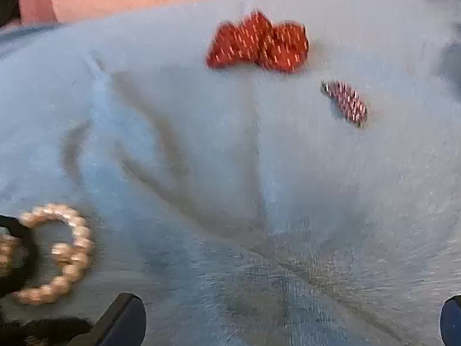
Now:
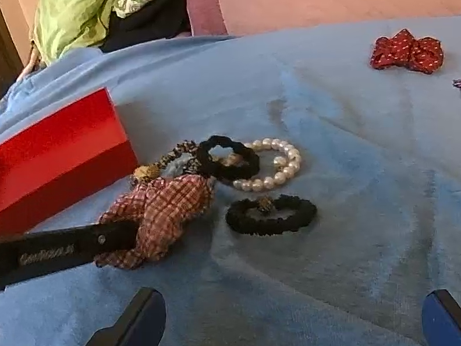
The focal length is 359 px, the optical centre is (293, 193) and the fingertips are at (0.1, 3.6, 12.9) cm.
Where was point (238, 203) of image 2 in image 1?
[10, 326]
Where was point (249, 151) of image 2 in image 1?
[26, 230]
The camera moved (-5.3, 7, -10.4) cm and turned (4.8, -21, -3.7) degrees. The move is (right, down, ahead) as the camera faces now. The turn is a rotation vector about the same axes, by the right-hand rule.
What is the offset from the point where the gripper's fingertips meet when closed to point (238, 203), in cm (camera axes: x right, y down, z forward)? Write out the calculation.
Match in image 1: (10, 326)
Lens distortion: too large to triangulate
Depth by eye: about 26.2 cm
Right of the camera = (x - centre x) * depth / focal length = (238 - 293) * 26.2 / 359 = -4.0 cm
Down from the camera = (y - centre y) * depth / focal length = (203 - 193) * 26.2 / 359 = 0.7 cm
Offset = (right, down, depth) - fingertips = (-4.0, 0.7, 26.2) - (0.1, 3.6, 12.9) = (-4.1, -2.9, 13.3) cm
Is that point where the fingertips would close? no
